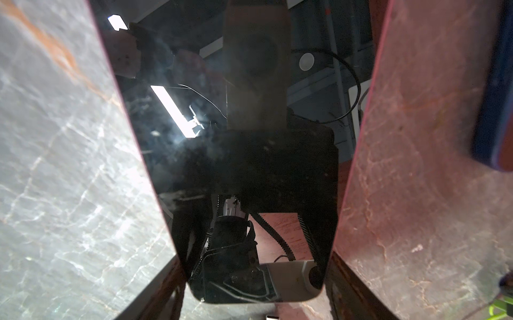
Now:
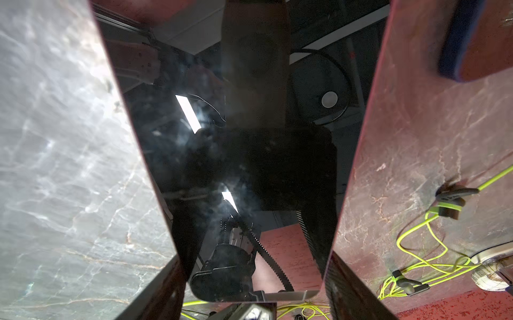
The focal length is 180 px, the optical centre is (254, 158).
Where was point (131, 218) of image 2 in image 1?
[151, 276]
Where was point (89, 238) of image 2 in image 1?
[113, 290]
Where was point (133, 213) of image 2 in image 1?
[154, 271]
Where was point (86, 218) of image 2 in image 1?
[113, 271]
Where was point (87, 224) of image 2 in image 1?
[113, 277]
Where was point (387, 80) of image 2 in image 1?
[412, 165]
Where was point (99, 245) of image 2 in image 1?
[119, 297]
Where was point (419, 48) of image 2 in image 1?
[444, 137]
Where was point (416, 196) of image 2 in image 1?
[471, 284]
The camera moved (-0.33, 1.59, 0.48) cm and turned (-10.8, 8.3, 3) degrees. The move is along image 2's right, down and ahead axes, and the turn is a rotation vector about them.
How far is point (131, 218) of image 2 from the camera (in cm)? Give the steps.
In image 1: (151, 276)
Lens distortion: small, but non-square pixels can throw off triangulation
Estimated depth ≈ 9.8 cm
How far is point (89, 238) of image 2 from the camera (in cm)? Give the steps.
In image 1: (113, 290)
Lens distortion: small, but non-square pixels can throw off triangulation
Estimated depth ≈ 10.2 cm
